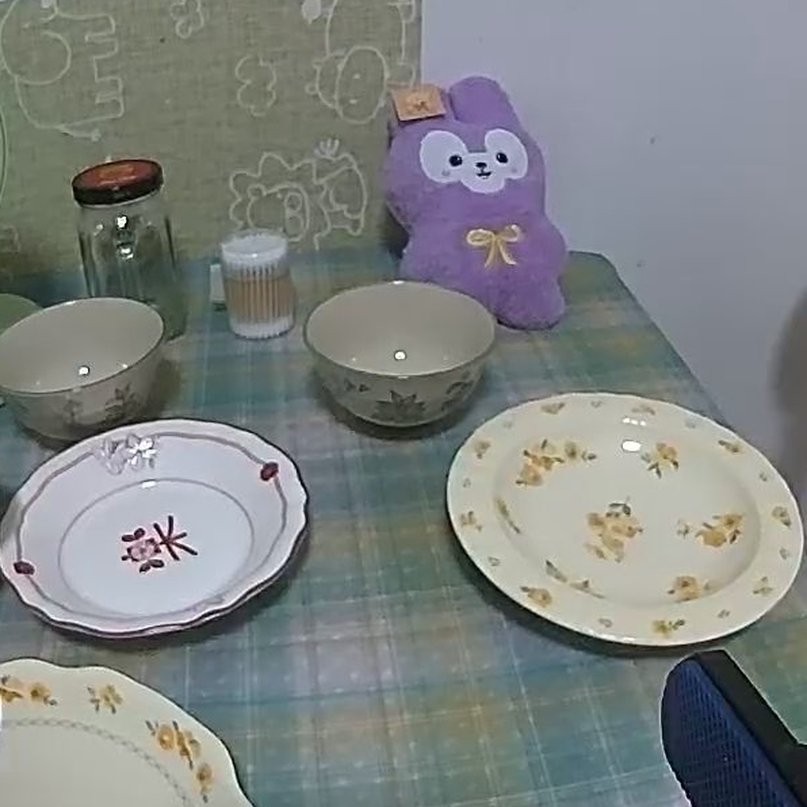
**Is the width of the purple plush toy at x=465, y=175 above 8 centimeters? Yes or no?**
yes

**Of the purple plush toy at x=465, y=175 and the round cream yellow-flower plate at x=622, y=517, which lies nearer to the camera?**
the round cream yellow-flower plate

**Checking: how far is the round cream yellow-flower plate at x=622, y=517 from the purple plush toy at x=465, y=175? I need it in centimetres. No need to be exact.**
31 centimeters

